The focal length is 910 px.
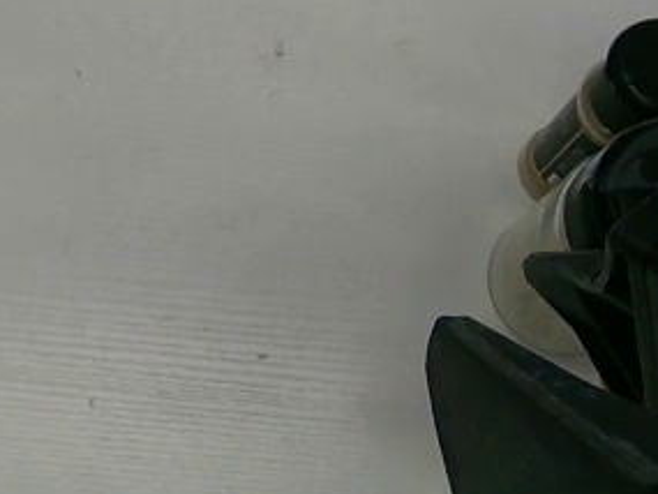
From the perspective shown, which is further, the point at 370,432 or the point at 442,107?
the point at 442,107

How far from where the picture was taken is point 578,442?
9.8cm

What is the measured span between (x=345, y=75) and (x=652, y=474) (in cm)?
35.8

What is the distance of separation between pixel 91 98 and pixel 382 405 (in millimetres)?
190

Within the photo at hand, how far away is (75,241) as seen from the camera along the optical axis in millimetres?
389

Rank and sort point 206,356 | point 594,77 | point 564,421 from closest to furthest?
1. point 564,421
2. point 594,77
3. point 206,356

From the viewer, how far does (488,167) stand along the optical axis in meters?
0.43

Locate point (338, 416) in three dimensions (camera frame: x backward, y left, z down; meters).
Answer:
(-0.385, -0.003, 0.071)

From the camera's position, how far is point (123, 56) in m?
0.42

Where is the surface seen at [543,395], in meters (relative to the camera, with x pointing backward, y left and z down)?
(-0.110, -0.025, 0.017)

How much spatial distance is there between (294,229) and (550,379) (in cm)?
29.3

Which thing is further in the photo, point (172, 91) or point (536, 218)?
point (172, 91)

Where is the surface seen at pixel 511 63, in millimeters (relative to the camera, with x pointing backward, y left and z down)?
(-442, -85, -87)

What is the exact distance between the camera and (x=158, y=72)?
417 millimetres

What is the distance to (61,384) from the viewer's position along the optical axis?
0.37m

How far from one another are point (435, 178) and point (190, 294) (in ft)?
0.40

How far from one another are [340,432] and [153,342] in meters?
0.09

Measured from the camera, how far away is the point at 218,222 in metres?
0.40

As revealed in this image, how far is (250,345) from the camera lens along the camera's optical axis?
15.25 inches

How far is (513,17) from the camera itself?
45.0 cm

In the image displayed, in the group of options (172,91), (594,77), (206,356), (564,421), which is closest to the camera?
(564,421)

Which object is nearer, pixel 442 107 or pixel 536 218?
pixel 536 218

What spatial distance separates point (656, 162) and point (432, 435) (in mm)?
148
